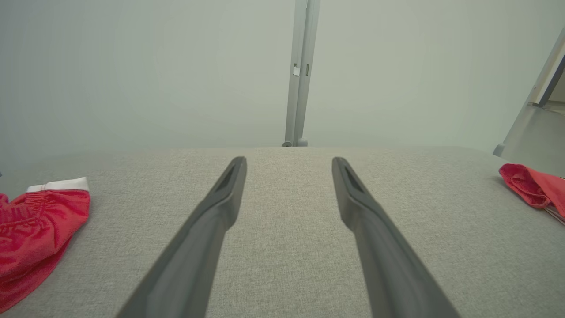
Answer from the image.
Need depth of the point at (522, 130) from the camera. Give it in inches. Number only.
36.2
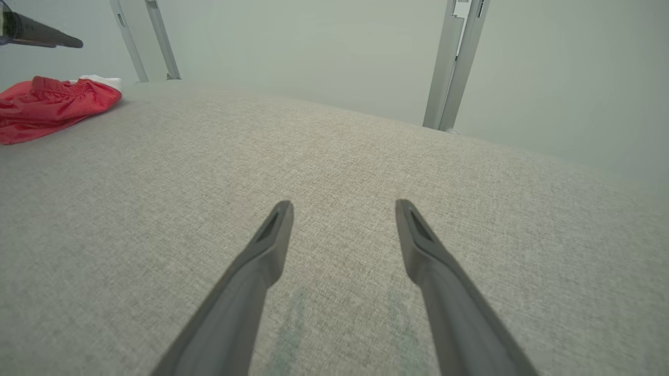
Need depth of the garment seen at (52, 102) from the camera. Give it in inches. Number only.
12.0
